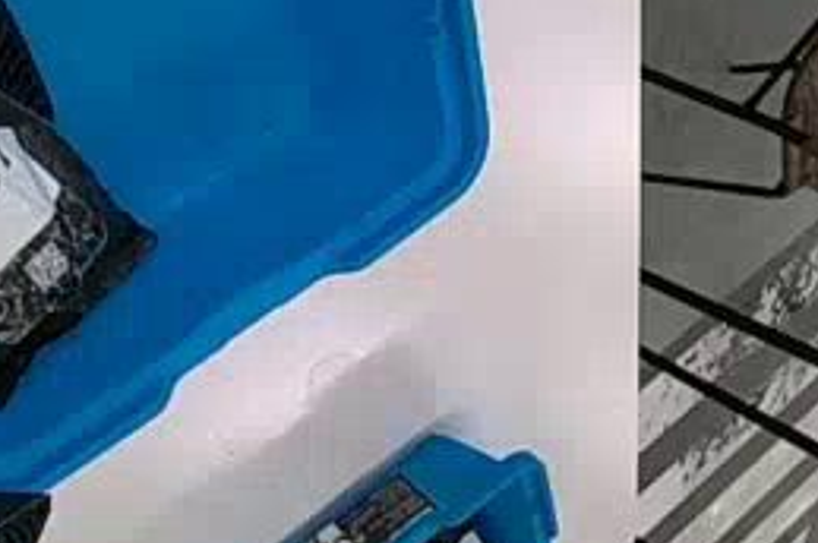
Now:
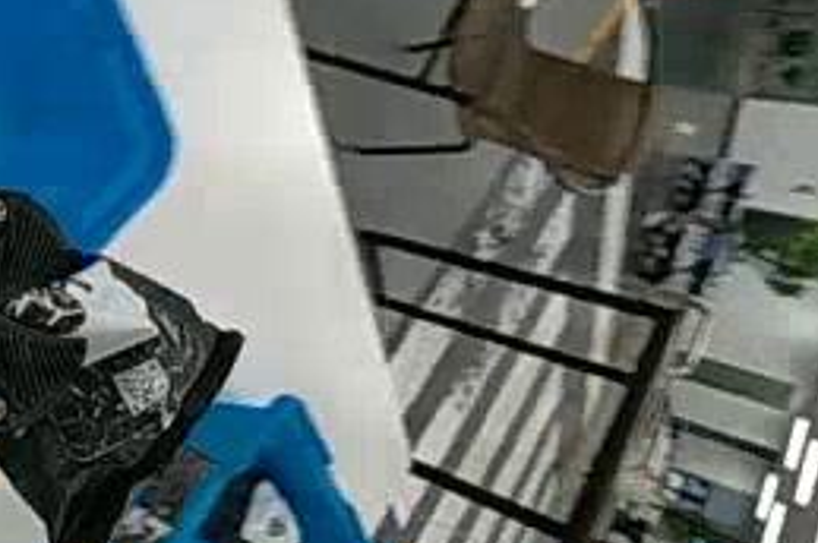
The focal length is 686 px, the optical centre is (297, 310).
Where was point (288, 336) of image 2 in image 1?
[539, 379]
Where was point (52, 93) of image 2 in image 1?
[360, 71]
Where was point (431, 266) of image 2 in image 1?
[693, 317]
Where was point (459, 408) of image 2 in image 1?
[685, 479]
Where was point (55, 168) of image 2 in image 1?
[344, 156]
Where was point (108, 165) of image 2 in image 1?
[405, 163]
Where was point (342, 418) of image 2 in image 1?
[572, 480]
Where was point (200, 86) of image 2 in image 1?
[517, 84]
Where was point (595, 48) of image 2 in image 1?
out of view
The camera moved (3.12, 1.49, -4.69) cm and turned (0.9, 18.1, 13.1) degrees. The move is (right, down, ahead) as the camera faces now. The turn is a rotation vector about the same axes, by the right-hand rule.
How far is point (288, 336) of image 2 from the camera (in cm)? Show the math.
Same point in image 1: (539, 379)
Lens distortion: small
Without the rotation = (539, 379) rotated by (-0.9, -18.1, -13.1) degrees = (325, 356)
Disparity in x = 325 - 288 = 37 px
Pixels from centre = 325 - 297 = 28 px
Depth = (focal length * move right - pixels from centre * move ahead) / disparity = (686 * 3.12 - 28 * (-4.69)) / 37 = (2140.32 - (-131.32)) / 37 = 2271.64 / 37 = 61.4 cm
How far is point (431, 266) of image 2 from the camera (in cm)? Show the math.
Same point in image 1: (693, 317)
Lens distortion: small
Without the rotation = (693, 317) rotated by (-0.9, -18.1, -13.1) degrees = (437, 270)
Disparity in x = 437 - 431 = 6 px, too small to triangulate
Estimated depth: about 280.7 cm
